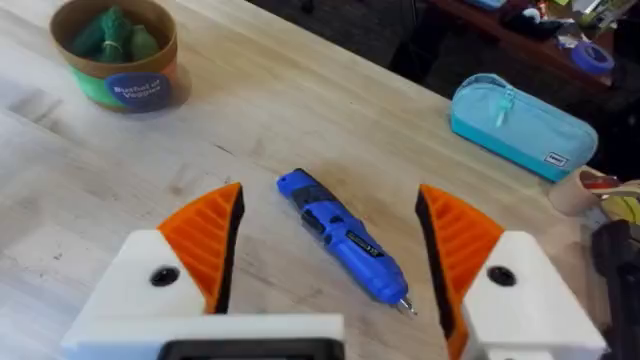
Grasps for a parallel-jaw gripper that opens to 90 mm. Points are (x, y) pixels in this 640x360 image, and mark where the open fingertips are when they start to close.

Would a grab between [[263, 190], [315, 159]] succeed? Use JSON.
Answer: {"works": false, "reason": "off_balance"}

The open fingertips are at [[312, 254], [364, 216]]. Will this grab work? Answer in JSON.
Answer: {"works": true}

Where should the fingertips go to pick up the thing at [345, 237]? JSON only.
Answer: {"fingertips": [[314, 248], [366, 224]]}

